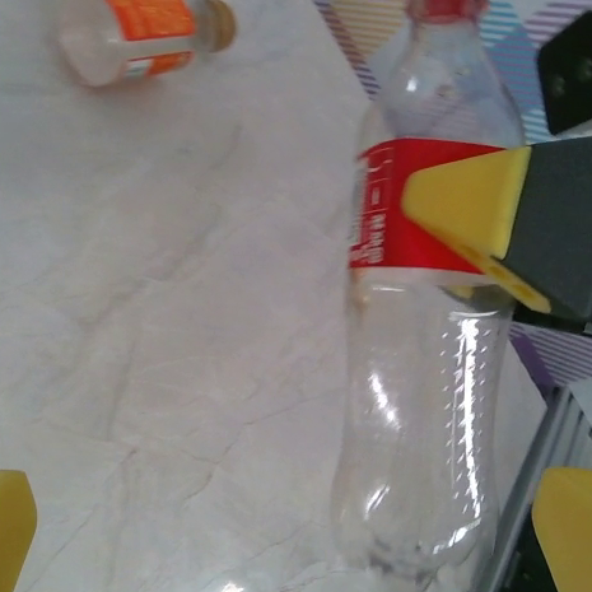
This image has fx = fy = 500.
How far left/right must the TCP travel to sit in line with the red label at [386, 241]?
Roughly 0.037 metres right for the red label at [386, 241].

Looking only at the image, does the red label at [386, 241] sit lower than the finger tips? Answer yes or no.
No.

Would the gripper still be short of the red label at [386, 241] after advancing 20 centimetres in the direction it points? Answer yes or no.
No

